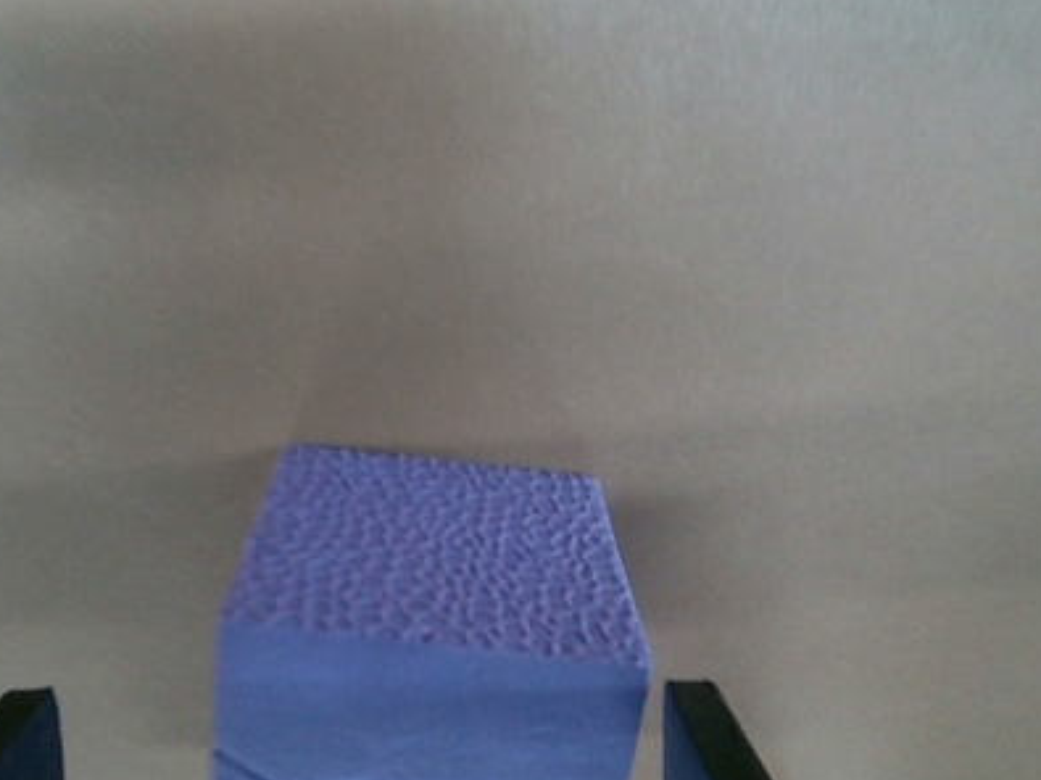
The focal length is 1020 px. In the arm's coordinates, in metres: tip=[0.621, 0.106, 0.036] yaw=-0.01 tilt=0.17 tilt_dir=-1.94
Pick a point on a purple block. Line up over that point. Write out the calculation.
Purple block: at (433, 649)
Going straight down, the gripper lands at: (363, 702)
Error right in the image ~ 0.013 m
Error up in the image ~ 0.026 m
Image right, in the arm's axes = (cos(yaw), sin(yaw)) = (cos(-0.01), sin(-0.01)) = (1.000, -0.010)
Image up, in the arm's axes = (-sin(yaw), cos(yaw)) = (0.010, 1.000)
Move = error right * image right + error up * image up = 0.013 * (1.000, -0.010) + 0.026 * (0.010, 1.000) = (0.013, 0.026) m
New position = tip + move = (0.621, 0.106) + (0.013, 0.026) = (0.634, 0.132) m
Distance to move = sqrt(0.013**2 + 0.026**2) = 0.029 m
Already lined up (within 0.02 m)? 0.029 >= 0.02, so no
